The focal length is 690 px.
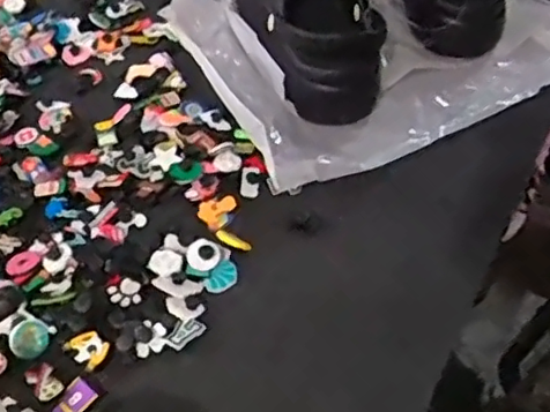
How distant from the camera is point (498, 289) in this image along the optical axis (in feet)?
4.914

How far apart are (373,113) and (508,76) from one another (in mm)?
152

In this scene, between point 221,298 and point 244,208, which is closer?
point 221,298

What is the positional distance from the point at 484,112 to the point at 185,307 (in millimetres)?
352

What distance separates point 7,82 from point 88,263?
9.81 inches

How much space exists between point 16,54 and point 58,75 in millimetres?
46

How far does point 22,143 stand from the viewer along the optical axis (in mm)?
593

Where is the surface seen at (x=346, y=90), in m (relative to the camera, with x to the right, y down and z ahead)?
(0.060, -0.102, 0.610)

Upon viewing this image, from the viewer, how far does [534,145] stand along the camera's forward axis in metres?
0.671

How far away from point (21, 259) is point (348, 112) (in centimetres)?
30.9

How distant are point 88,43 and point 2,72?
3.76 inches

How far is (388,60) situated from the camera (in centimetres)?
68.7

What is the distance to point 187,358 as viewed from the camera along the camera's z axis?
46.8 cm

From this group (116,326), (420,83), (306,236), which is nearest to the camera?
(116,326)

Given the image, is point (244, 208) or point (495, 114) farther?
point (495, 114)

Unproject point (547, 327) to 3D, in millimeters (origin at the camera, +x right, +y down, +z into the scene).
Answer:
(543, 243, 1461)

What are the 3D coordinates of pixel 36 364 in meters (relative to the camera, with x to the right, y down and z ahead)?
(-0.161, 0.106, 0.453)

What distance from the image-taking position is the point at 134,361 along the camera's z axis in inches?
18.12

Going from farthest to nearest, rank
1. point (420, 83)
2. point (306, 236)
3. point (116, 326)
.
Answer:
1. point (420, 83)
2. point (306, 236)
3. point (116, 326)

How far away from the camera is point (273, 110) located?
613 millimetres

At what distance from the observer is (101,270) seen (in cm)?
49.4

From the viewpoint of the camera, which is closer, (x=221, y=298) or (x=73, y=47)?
(x=221, y=298)

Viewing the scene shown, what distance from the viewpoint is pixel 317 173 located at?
1.866ft
